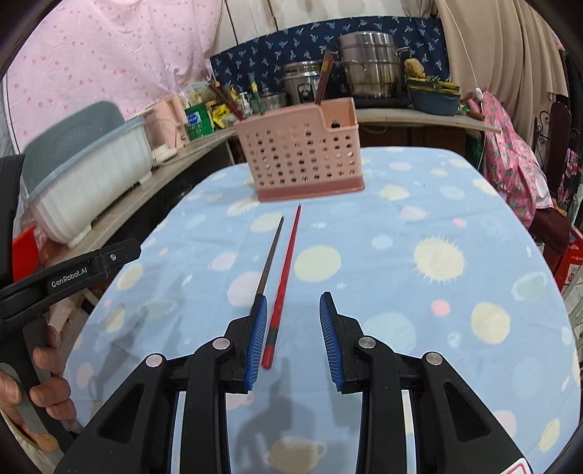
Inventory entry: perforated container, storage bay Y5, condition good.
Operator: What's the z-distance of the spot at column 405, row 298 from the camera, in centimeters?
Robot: 18.9 centimeters
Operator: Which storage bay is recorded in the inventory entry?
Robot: Storage bay Y5
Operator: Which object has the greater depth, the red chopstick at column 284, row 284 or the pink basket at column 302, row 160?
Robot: the pink basket
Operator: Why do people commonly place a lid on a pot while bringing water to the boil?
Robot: A lid retains heat, so the water boils sooner.
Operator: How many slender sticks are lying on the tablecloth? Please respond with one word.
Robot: Two
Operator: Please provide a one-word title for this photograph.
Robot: Kitchen
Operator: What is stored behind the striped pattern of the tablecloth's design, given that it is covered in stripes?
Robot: The tablecloth is not striped; it is patterned with round dots.
